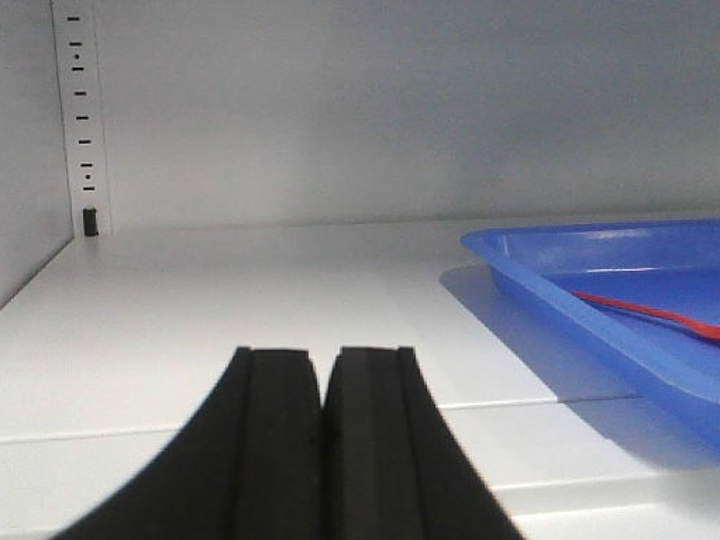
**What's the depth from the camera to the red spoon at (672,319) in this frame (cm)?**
35.7

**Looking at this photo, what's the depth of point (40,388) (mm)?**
298

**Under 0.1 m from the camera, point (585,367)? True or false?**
False.

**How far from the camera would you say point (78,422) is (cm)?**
27.2

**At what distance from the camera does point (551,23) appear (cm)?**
61.2

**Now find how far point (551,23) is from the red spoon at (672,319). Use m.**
0.352

